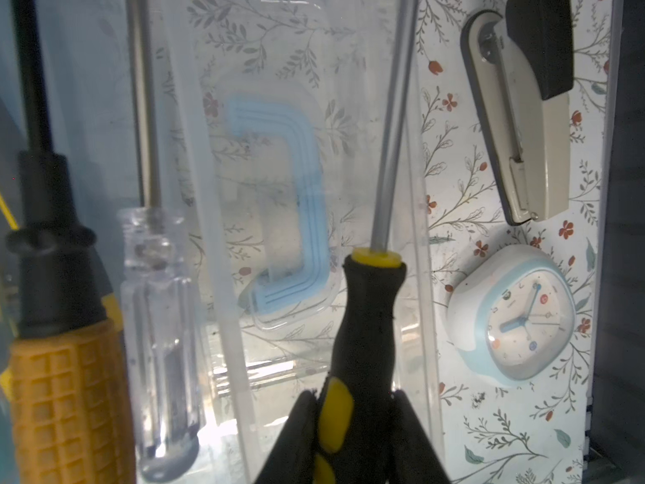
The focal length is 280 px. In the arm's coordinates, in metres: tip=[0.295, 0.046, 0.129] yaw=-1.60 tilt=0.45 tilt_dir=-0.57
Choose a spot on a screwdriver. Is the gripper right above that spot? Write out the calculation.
Screwdriver: at (352, 452)
Where the gripper would land: (350, 407)
Offset right in the picture ≈ -0.004 m
Offset up in the picture ≈ -0.003 m
Picture right, in the arm's axes = (cos(yaw), sin(yaw)) = (cos(-1.60), sin(-1.60)) = (-0.029, -1.000)
Picture up, in the arm's axes = (-sin(yaw), cos(yaw)) = (1.000, -0.029)
Move = offset right × picture right + offset up × picture up = -0.004 × (-0.029, -1.000) + (-0.003) × (1.000, -0.029) = (-0.003, 0.004) m
Goal = tip + move = (0.295, 0.046) + (-0.003, 0.004) = (0.292, 0.050) m
Distance to move = √((-0.003)² + 0.004²) = 0.005 m
Lined up (within 0.02 m)? 0.005 < 0.02, so yes
